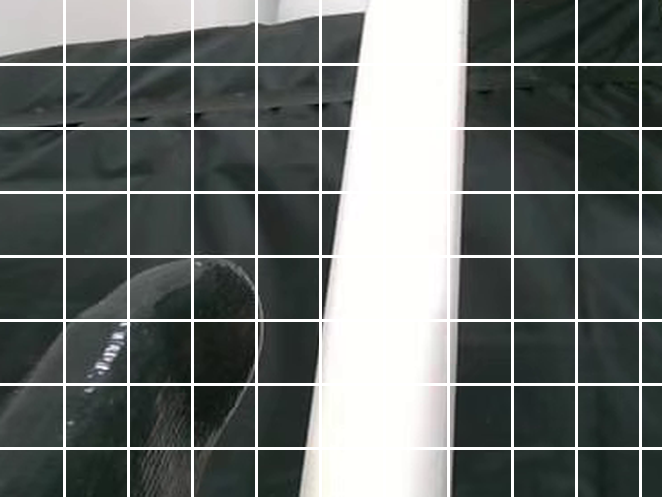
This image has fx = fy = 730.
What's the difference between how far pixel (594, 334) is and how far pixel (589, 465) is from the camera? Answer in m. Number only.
0.040
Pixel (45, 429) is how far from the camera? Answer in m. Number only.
0.062
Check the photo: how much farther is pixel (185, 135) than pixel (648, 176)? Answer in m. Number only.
0.091
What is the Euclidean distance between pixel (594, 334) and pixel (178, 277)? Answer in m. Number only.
0.209
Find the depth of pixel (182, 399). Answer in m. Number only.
0.079
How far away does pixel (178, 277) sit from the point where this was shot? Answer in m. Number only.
0.087
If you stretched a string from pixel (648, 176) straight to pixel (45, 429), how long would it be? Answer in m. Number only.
0.323
